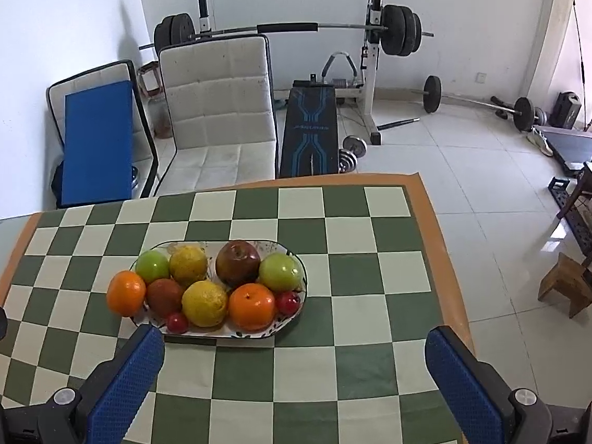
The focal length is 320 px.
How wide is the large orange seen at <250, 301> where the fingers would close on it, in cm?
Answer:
Best guess: 5.8 centimetres.
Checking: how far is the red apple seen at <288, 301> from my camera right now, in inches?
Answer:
About 15.7 inches.
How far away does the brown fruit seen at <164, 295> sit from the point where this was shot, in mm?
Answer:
Somewhere near 393 millimetres.
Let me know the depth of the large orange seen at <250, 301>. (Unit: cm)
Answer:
That's 38.8 centimetres.
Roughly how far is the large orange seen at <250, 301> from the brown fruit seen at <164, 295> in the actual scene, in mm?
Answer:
Approximately 117 millimetres.
